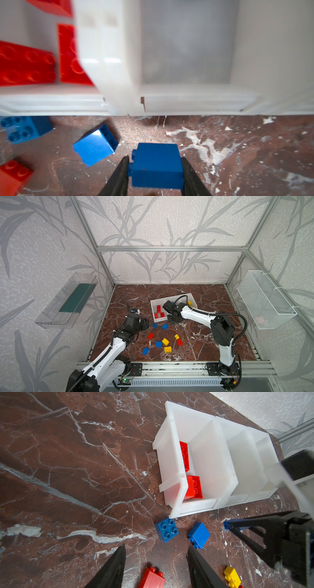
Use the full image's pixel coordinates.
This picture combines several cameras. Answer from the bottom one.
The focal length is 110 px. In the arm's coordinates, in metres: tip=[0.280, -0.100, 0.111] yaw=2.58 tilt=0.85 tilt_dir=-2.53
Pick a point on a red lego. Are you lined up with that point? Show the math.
Red lego: pixel (152, 578)
Spot straight below the gripper: (130, 540)
Offset right in the image: about 0.035 m
Offset up in the image: about -0.051 m
Image right, in the arm's axes = (cos(yaw), sin(yaw)) = (cos(2.58), sin(2.58)) = (-0.846, 0.533)
Image up, in the arm's axes = (-sin(yaw), cos(yaw)) = (-0.533, -0.846)
Move = offset right * image right + offset up * image up = 0.035 * (-0.846, 0.533) + (-0.051) * (-0.533, -0.846) = (-0.002, 0.062) m
Goal = tip + move = (0.280, -0.100) + (-0.002, 0.062) = (0.278, -0.038) m
Length of the move = sqrt((-0.002)^2 + 0.062^2) = 0.062 m
Lined up (within 0.02 m)? 0.062 >= 0.02, so no
